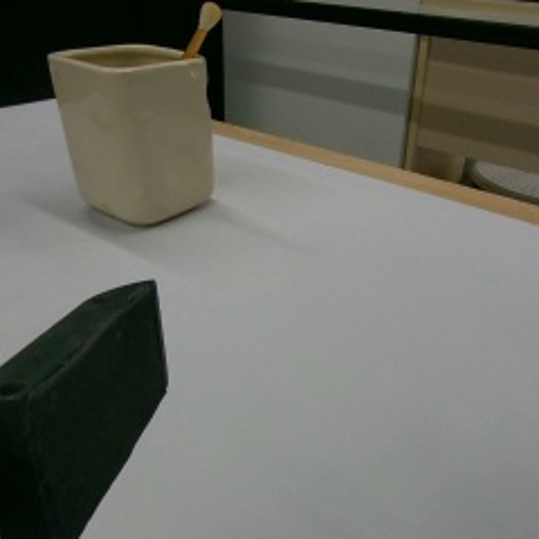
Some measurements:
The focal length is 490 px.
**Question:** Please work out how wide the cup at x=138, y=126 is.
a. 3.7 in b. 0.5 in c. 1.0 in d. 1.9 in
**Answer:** a

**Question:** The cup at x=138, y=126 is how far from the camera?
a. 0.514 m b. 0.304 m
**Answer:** b

